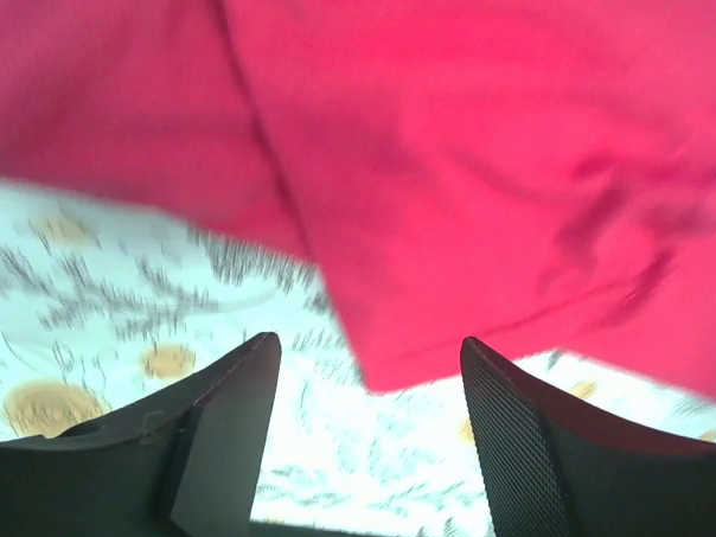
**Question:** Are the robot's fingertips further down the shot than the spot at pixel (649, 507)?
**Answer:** No.

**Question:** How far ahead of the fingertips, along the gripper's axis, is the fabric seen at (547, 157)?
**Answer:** 6.1 centimetres.

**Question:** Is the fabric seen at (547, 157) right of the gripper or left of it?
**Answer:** Right.

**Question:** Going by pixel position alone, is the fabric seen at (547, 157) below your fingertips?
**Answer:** No.

